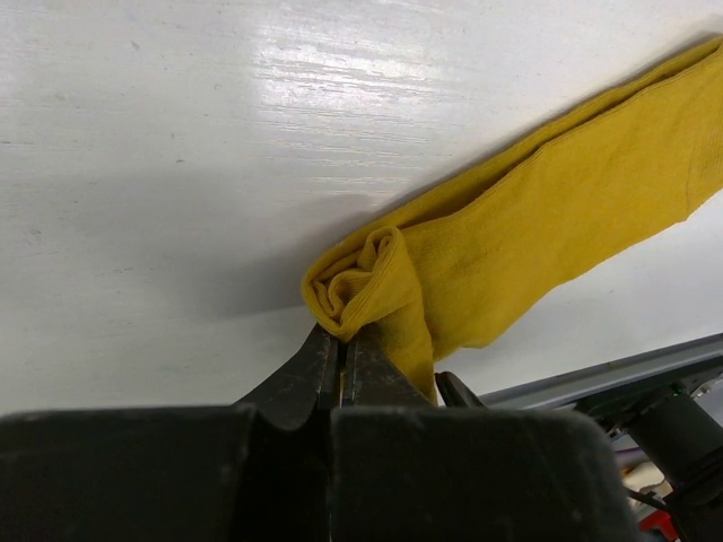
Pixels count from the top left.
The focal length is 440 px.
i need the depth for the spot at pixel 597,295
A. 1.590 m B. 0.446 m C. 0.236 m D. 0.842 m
C
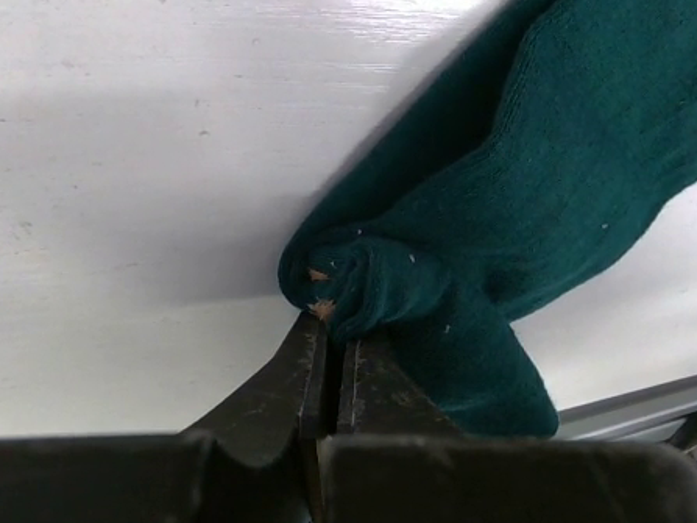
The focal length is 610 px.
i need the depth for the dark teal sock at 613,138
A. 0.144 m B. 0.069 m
A
